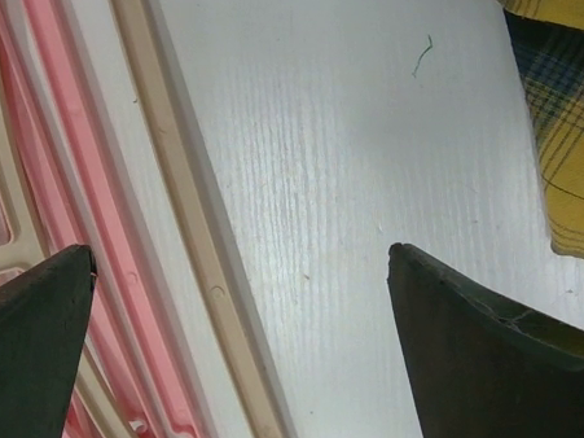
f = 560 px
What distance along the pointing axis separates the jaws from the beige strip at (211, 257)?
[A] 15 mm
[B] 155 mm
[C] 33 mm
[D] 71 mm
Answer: [D] 71 mm
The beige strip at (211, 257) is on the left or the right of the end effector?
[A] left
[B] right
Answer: [A] left
